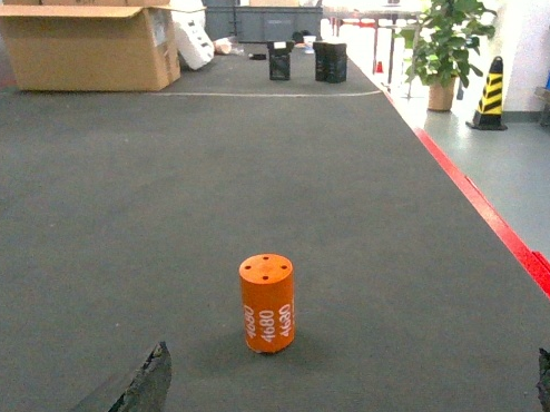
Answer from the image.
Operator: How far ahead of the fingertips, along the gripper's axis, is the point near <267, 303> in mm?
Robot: Estimated 215 millimetres.
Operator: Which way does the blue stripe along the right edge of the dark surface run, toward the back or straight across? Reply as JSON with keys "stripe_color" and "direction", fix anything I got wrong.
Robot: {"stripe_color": "red, not blue", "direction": "toward the back"}
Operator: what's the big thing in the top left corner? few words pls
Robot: A cardboard box
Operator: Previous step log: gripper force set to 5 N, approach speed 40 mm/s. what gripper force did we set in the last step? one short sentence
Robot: The gripper force was set to 5 N.
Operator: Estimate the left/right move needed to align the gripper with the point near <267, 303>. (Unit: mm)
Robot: 51 millimetres left, more or less.
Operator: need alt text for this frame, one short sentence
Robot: An orange cylinder marked 4680 stands upright on a dark grey surface.
